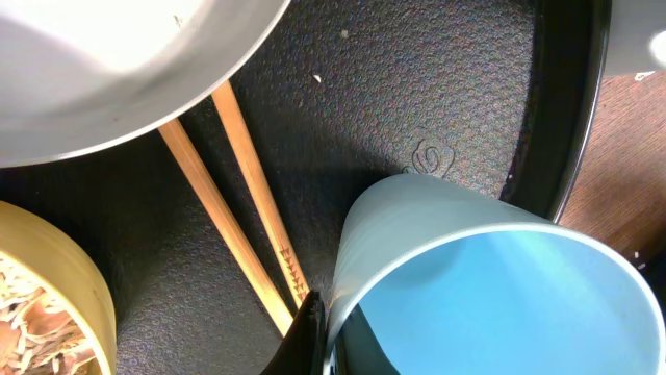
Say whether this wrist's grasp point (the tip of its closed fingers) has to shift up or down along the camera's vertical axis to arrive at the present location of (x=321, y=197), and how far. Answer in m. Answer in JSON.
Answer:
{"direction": "up", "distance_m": 0.030}

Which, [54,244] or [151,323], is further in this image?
[151,323]

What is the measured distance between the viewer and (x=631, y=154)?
0.699 ft

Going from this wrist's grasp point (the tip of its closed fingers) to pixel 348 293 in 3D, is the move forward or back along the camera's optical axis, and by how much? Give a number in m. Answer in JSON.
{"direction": "back", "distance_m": 0.017}

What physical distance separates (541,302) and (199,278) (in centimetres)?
12.8

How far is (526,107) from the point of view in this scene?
17.3 cm

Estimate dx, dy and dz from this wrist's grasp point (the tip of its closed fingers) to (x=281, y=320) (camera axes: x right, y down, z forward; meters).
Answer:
(-0.023, 0.027, 0.060)

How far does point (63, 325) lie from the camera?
109mm

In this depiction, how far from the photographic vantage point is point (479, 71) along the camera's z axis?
0.524ft

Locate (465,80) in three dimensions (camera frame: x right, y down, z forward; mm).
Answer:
(62, -51, 158)

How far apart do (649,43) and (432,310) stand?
151mm

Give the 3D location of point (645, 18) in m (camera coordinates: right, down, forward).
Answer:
(0.132, -0.072, 0.142)

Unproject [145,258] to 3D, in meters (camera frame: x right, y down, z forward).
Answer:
(-0.074, 0.028, 0.132)

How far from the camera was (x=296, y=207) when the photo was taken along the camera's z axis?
0.481 feet

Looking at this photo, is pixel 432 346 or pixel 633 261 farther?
pixel 633 261

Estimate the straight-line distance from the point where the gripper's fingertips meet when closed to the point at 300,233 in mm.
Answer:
58

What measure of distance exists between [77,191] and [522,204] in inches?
7.94

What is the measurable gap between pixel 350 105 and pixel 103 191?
100mm

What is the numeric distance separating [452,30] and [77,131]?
5.86 inches

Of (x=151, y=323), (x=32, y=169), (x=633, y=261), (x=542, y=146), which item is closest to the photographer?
(x=32, y=169)

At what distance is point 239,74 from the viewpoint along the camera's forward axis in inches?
5.02

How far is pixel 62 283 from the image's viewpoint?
0.091 meters

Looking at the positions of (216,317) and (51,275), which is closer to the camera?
(51,275)

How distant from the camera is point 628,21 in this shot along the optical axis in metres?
0.148

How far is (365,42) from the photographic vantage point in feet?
0.458

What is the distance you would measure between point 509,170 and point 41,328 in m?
0.208

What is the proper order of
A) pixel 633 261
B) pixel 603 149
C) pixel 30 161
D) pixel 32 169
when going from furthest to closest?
pixel 633 261 > pixel 603 149 > pixel 32 169 > pixel 30 161
